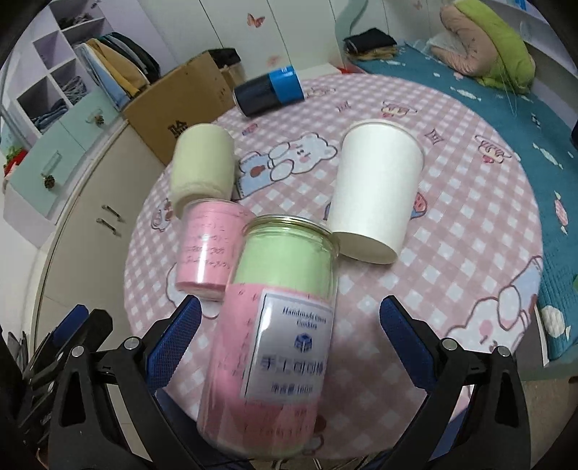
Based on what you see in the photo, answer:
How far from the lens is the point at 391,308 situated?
99mm

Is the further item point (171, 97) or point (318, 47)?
point (318, 47)

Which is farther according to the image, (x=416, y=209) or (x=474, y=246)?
(x=416, y=209)

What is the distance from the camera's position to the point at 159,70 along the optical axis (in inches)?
40.03

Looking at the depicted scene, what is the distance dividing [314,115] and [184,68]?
30.20 inches

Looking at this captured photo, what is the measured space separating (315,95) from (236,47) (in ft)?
4.414

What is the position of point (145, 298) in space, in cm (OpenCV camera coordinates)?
(-17.1, 7.6, 22.0)

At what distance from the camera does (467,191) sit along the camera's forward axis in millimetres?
158

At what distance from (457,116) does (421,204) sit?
0.182m

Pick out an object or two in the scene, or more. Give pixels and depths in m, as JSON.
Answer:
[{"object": "dark can", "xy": [269, 90], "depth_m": 0.305}, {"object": "pink cup", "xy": [208, 250], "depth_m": 0.150}, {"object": "jar", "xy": [278, 325], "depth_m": 0.097}, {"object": "cream cup", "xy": [202, 166], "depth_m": 0.199}]

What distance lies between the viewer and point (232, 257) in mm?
157

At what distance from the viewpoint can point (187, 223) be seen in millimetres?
167

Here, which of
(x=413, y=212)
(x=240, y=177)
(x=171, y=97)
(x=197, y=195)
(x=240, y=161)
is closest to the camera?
(x=413, y=212)

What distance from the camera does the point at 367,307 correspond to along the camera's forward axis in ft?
0.477

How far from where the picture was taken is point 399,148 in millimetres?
129

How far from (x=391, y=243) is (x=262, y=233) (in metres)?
0.076

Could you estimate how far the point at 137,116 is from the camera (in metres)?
0.770

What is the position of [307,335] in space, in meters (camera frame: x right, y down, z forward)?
(0.009, 0.048, 0.099)
